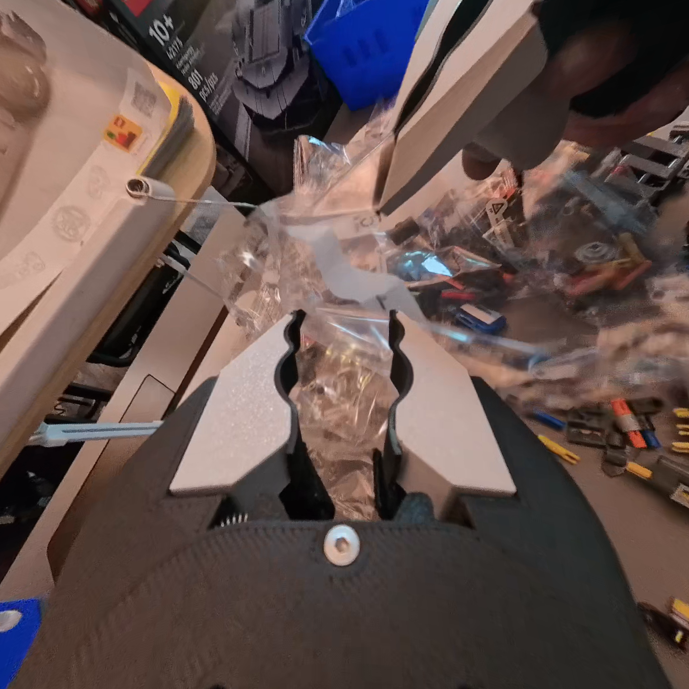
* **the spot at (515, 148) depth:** 11 cm
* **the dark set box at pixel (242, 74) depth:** 34 cm
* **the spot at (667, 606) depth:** 13 cm
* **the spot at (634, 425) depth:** 14 cm
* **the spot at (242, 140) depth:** 36 cm
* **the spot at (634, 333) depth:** 17 cm
